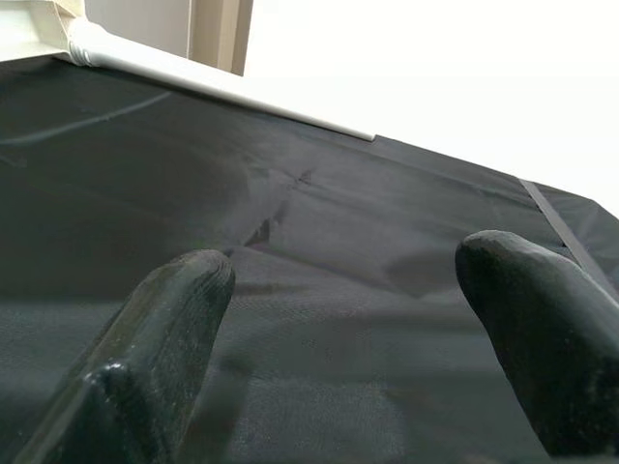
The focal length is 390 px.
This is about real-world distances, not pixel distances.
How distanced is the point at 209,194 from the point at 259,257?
0.272 feet

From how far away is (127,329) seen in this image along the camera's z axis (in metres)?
0.063

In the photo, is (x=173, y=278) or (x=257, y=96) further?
(x=257, y=96)

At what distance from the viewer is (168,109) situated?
1.413 ft

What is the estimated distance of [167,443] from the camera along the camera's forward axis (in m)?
0.067

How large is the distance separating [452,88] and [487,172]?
16.8 cm

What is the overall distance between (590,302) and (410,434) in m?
0.118

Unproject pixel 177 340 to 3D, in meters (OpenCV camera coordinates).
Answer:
(-0.023, 0.020, 0.069)

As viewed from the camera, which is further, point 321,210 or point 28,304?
point 321,210

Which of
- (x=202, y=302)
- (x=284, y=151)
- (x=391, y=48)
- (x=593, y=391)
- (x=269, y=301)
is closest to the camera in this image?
(x=593, y=391)

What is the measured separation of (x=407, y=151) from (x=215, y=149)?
27.0 centimetres

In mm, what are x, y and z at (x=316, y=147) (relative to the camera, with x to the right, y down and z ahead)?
(9, -92, 451)

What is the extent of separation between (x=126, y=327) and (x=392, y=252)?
242 millimetres

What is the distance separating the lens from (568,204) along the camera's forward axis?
503 mm

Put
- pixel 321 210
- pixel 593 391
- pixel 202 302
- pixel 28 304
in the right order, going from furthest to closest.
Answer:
1. pixel 321 210
2. pixel 28 304
3. pixel 202 302
4. pixel 593 391

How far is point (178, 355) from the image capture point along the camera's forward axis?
69mm

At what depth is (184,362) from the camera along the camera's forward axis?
72 millimetres

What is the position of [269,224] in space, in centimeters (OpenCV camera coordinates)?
(-2.9, -0.2, 28.0)

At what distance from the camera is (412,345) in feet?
0.651

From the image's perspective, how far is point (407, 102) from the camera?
2.077 ft

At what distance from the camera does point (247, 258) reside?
23.7 centimetres

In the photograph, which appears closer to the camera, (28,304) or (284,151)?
(28,304)

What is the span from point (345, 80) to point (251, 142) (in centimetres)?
28.6
